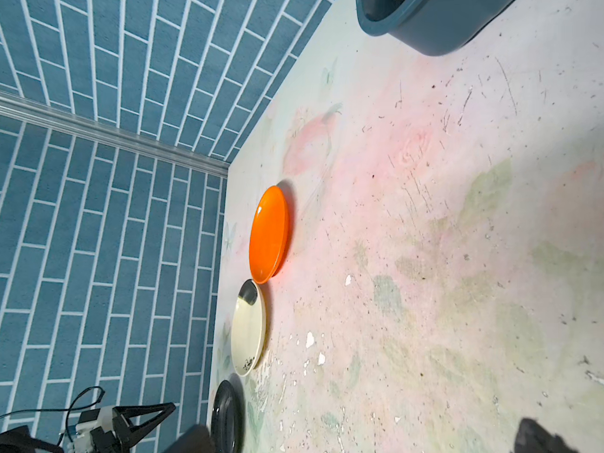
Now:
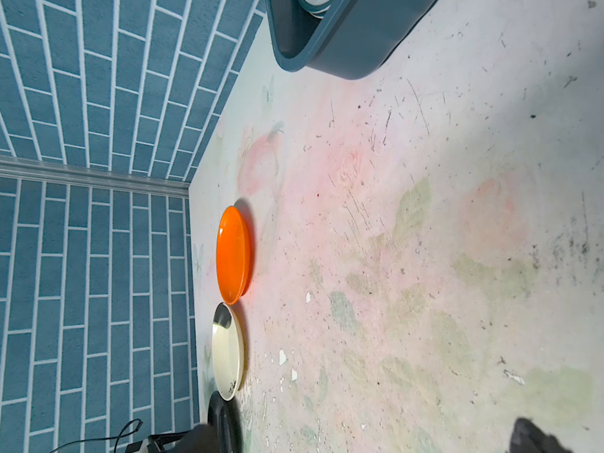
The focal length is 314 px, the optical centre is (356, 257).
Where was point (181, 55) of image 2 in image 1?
[246, 32]
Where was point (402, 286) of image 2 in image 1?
[464, 273]
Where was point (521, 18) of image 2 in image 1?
out of view
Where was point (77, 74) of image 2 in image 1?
[145, 39]
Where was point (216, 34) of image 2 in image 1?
[283, 15]
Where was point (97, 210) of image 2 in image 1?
[140, 176]
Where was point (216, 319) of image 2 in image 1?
[241, 295]
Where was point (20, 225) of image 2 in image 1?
[68, 179]
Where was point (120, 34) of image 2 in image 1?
[193, 3]
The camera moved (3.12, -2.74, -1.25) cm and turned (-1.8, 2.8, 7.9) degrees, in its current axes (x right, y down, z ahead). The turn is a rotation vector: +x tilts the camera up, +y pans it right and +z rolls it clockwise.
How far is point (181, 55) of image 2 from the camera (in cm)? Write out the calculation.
Match in image 1: (246, 32)
Lens distortion: small, but non-square pixels can throw off triangulation
Depth ≈ 53.1 cm
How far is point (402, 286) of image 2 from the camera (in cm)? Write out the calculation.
Match in image 1: (464, 273)
Lens distortion: small
Corrected for the turn = (464, 273) rotated by (1.8, -2.8, -7.9) degrees = (448, 249)
Parallax in x = 448 - 402 = 46 px
Pixels from centre = 448 - 356 = 92 px
Depth = (focal length × move right - pixels from centre × move ahead) / parallax = (314 × 3.12 - 92 × (-1.25)) / 46 = (979.68 - (-115)) / 46 = 1094.68 / 46 = 23.8 cm
